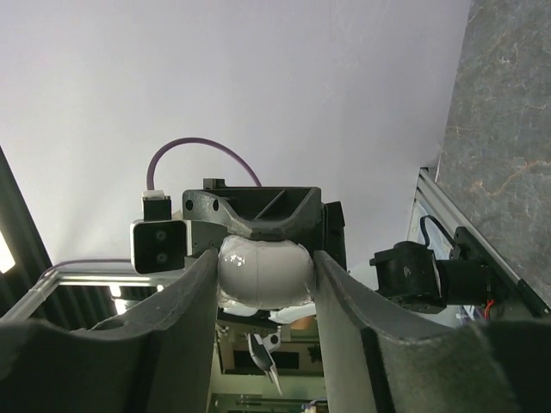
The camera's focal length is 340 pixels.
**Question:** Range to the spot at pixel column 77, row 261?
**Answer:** 0.882m

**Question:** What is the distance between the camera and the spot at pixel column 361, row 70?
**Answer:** 0.631m

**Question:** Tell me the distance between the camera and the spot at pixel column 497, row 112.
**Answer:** 0.445m

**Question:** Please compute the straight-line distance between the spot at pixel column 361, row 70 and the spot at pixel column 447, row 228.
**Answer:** 0.328m

